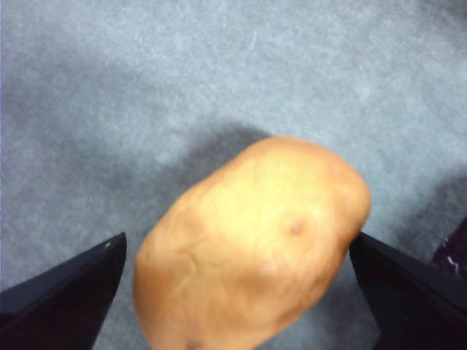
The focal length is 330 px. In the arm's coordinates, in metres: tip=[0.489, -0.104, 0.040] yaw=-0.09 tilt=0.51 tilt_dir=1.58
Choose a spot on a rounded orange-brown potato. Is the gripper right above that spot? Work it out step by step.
Rounded orange-brown potato: pixel (252, 240)
Where the gripper would land: (238, 242)
Error right in the picture ≈ 0.006 m
Error up in the picture ≈ 0.002 m
Picture right, in the arm's axes = (cos(yaw), sin(yaw)) = (cos(-0.09), sin(-0.09)) = (0.996, -0.090)
Picture up, in the arm's axes = (-sin(yaw), cos(yaw)) = (0.090, 0.996)
Move = error right × picture right + error up × picture up = 0.006 × (0.996, -0.090) + 0.002 × (0.090, 0.996) = (0.006, 0.001) m
Goal = tip + move = (0.489, -0.104) + (0.006, 0.001) = (0.495, -0.103) m
Length of the move = √(0.006² + 0.001²) = 0.006 m
Lined up (within 0.02 m)? 0.006 < 0.02, so yes
